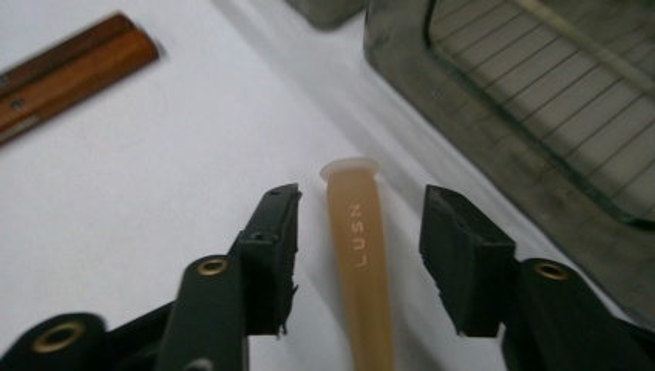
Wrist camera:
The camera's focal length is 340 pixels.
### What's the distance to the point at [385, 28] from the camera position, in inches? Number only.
4.9

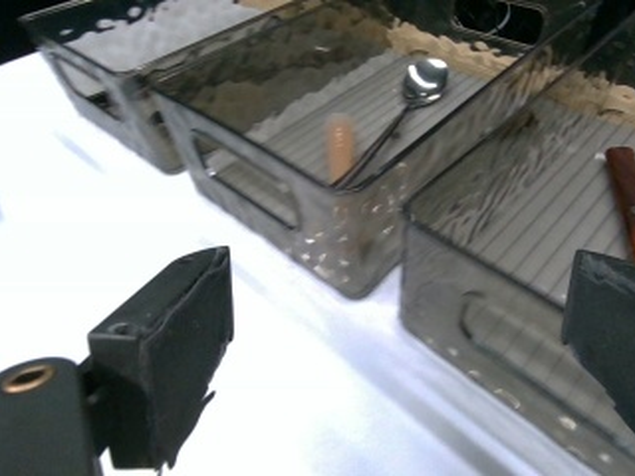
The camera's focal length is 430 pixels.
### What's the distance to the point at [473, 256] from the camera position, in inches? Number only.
5.4

